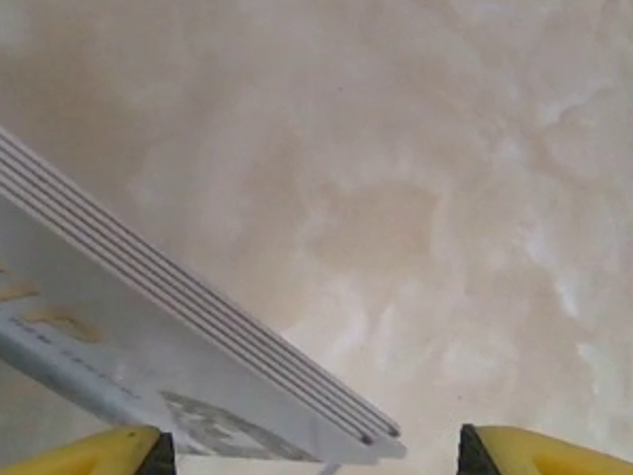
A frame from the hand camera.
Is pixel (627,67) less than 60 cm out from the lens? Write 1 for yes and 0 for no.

1

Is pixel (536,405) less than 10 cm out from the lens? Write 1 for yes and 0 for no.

0

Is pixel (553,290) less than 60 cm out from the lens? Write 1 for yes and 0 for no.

1

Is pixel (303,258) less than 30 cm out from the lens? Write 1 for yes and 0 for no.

1

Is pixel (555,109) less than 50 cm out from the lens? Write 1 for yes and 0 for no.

1

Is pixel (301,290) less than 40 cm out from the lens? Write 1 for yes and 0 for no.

1

